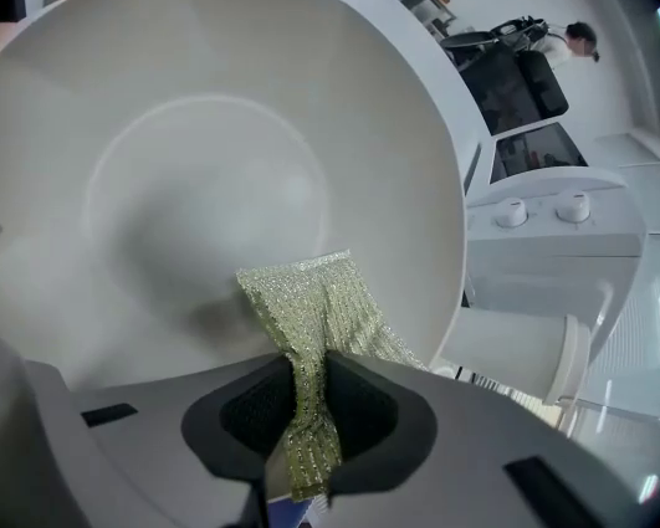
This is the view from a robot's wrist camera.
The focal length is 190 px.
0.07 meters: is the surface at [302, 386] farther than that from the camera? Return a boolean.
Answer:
True
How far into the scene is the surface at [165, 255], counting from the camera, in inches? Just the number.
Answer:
3.6
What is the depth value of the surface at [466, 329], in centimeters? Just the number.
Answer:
18.8
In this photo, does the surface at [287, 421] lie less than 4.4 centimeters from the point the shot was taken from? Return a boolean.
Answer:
False
